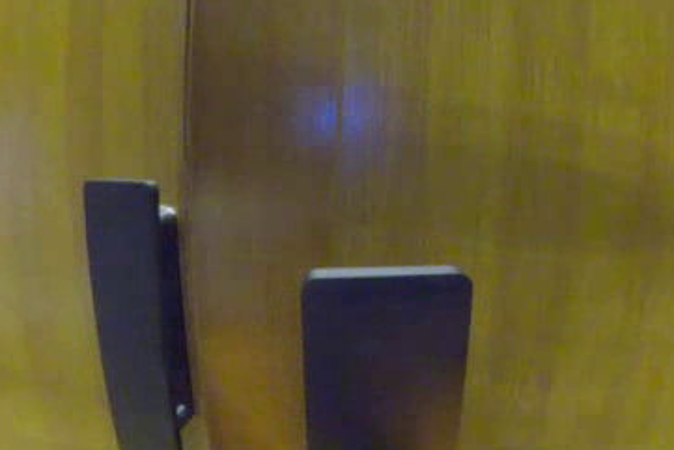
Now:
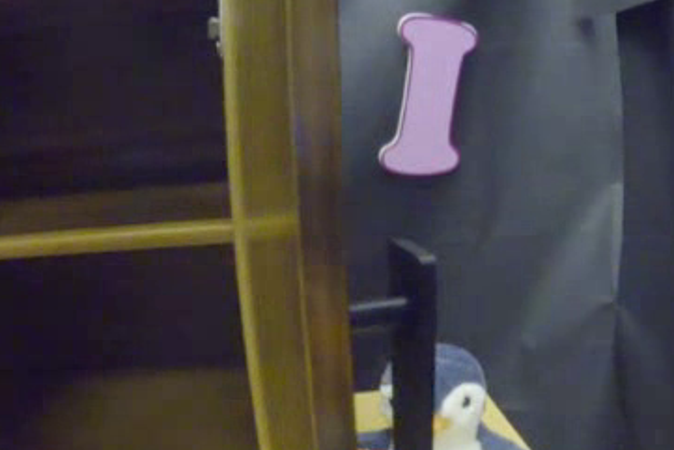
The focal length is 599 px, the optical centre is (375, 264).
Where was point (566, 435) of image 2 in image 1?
out of view
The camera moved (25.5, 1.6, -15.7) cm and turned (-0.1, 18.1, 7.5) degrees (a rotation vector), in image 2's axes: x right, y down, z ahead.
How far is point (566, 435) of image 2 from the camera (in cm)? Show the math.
In image 1: out of view, so can't triangulate
Depth by eye ~ 118.8 cm
